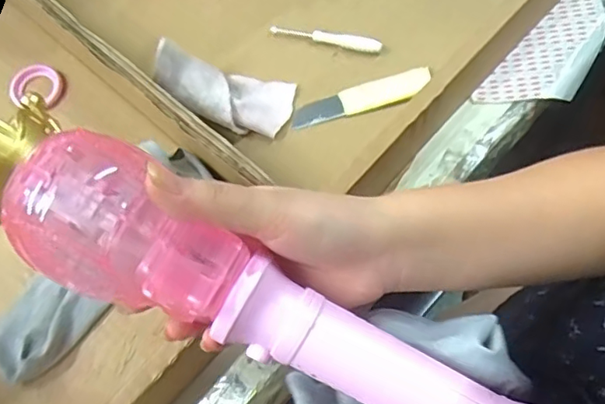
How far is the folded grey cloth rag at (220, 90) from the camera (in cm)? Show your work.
Edges: (153, 68), (291, 117)
Physical size across the view ≈ 10.5 cm
Size in pixels = √((291 - 153)² + (117 - 68)²) = 146 px
Focal length ≈ 560 px
Distance from the camera = focal length · physical size / size in pixels = 560 · 10.5 / 146 = 40.3 cm
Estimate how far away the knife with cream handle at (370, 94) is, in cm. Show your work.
Edges: (292, 120), (430, 78)
Physical size across the view ≈ 10.5 cm
Size in pixels = √((430 - 292)² + (120 - 78)²) = 144 px
Distance from the camera = focal length · physical size / size in pixels = 560 · 10.5 / 144 = 40.8 cm
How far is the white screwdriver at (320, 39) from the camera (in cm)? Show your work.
Edges: (269, 29), (383, 48)
Physical size across the view ≈ 8.6 cm
Size in pixels = √((383 - 269)² + (48 - 29)²) = 116 px
Distance from the camera = focal length · physical size / size in pixels = 560 · 8.6 / 116 = 41.5 cm
